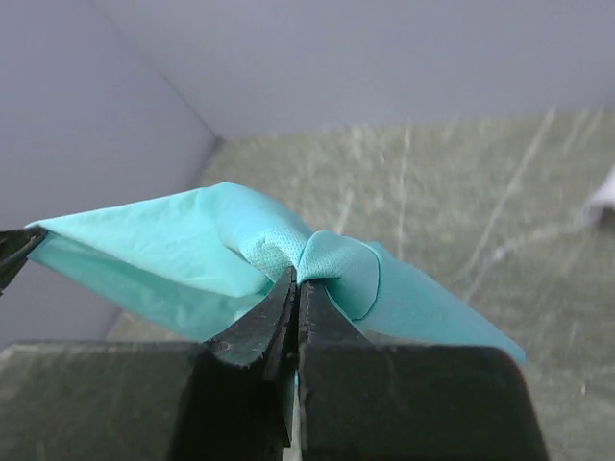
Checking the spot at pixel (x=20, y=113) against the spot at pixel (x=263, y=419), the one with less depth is the spot at pixel (x=263, y=419).
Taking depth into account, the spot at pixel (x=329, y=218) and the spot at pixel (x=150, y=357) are 67 centimetres apart.
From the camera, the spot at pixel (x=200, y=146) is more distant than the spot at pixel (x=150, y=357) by 100 centimetres.
